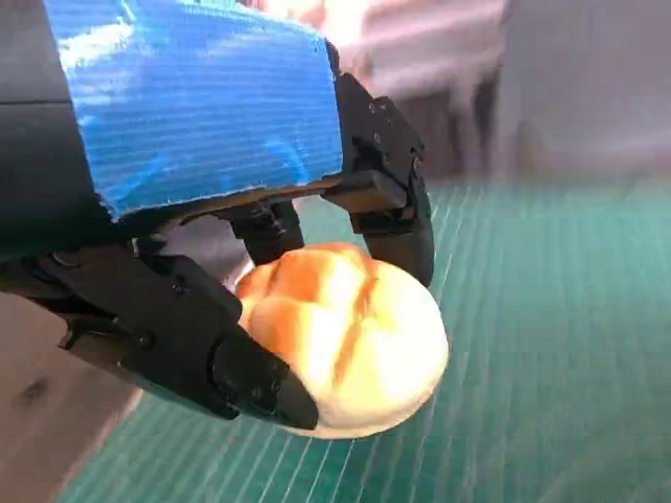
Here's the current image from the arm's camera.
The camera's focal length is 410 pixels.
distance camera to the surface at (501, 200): 29.3cm
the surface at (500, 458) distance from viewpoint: 15.2cm
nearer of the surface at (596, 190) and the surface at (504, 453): the surface at (504, 453)
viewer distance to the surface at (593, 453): 14.6cm
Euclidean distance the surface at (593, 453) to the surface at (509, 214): 16.6cm
